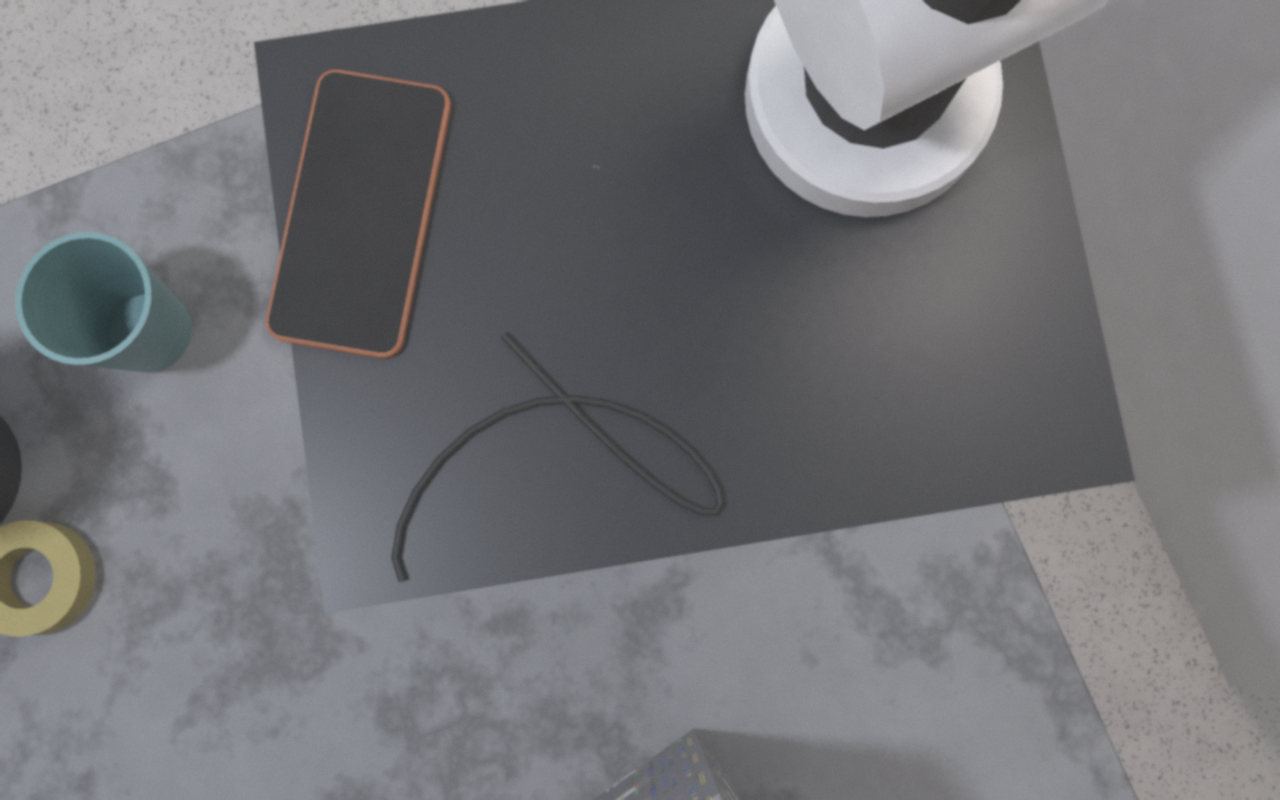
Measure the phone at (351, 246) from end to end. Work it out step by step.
Actual size ≈ 15.7 cm
Edge pixels: (331, 349), (385, 78)
Apparent size = √((385 − 331)² + (349 − 78)²) = 276 px
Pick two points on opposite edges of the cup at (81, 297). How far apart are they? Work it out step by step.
Actual size ≈ 8.3 cm
Edge pixels: (17, 290), (186, 310)
Apparent size = √((186 − 17)² + (310 − 290)²) = 170 px
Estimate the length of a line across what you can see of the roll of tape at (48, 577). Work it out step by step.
Actual size ≈ 5.7 cm
Edge pixels: (48, 522), (48, 632)
Apparent size = 632 − 522 = 110 px
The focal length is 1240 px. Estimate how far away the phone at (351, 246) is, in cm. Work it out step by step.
Distance = focal length × actual size ÷ apparent size = 1240 × 15.7 ÷ 276 = 70.5 cm
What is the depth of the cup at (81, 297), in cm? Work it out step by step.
Distance = focal length × actual size ÷ apparent size = 1240 × 8.3 ÷ 170 = 60.5 cm
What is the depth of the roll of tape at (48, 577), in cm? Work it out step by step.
Distance = focal length × actual size ÷ apparent size = 1240 × 5.7 ÷ 110 = 64.3 cm
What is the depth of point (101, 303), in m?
0.67
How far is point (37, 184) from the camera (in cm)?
139.6
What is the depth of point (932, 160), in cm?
66.5
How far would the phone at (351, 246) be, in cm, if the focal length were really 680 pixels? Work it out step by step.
Distance = focal length × actual size ÷ apparent size = 680 × 15.7 ÷ 276 = 38.7 cm
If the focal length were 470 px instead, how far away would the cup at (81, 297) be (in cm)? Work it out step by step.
Distance = focal length × actual size ÷ apparent size = 470 × 8.3 ÷ 170 = 22.9 cm
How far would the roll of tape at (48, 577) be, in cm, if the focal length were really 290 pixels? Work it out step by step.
Distance = focal length × actual size ÷ apparent size = 290 × 5.7 ÷ 110 = 15.0 cm
